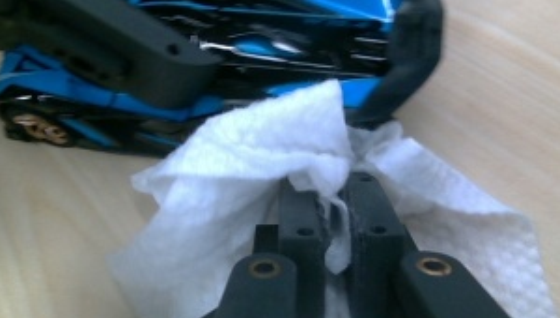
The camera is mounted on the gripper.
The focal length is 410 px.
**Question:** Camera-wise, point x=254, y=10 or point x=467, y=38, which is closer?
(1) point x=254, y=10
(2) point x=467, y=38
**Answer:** 1

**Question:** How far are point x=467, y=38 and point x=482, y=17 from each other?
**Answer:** 1.2 centimetres.

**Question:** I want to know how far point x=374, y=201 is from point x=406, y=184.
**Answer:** 1.4 centimetres.

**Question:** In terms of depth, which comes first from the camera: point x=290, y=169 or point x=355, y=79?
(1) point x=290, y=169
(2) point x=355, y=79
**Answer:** 1

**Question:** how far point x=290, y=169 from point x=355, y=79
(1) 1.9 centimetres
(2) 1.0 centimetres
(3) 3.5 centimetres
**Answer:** 3

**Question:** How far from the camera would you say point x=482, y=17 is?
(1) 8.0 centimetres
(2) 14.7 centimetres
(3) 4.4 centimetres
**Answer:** 2

